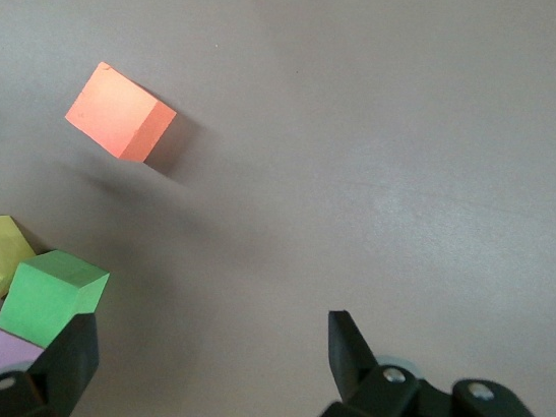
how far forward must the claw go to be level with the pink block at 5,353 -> The fingertips would come level with the pink block at 5,353 after a forward move of 6.2 inches.
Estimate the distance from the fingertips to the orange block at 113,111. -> From the end effector fingertips to the orange block at 113,111 it is 8.6 inches.
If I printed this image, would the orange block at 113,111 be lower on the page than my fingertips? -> No.
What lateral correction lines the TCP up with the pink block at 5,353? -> The horizontal offset in the image from the tool tip to the pink block at 5,353 is 7.3 inches to the left.
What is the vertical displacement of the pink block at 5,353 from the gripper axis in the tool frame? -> In tool coordinates, the vertical delta from the gripper's pointing axis to the pink block at 5,353 is 4.4 inches down.
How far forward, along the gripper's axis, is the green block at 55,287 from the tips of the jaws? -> The approach depth from the fingertips to the green block at 55,287 is about 6.4 inches.
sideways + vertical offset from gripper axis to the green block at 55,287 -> To line the gripper up with the green block at 55,287 in its own frame, it should move 5.6 inches to the left and 2.1 inches down.
